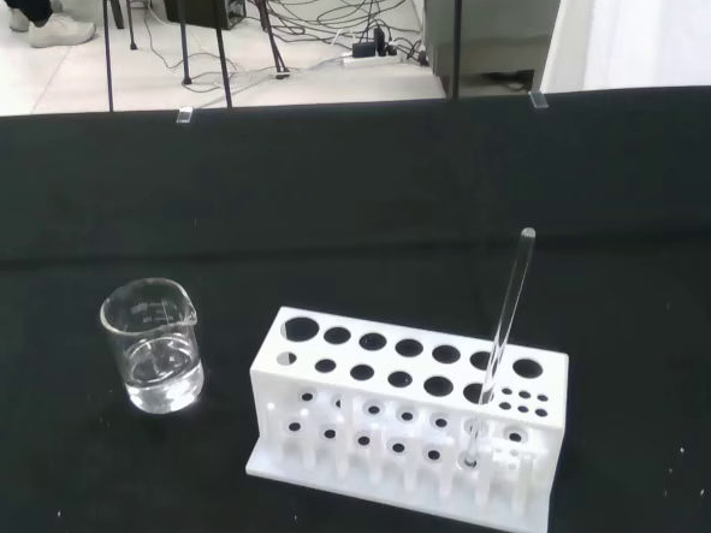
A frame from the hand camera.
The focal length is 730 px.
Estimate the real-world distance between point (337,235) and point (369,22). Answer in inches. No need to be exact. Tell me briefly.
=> Somewhere around 105 in.
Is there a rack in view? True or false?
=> True
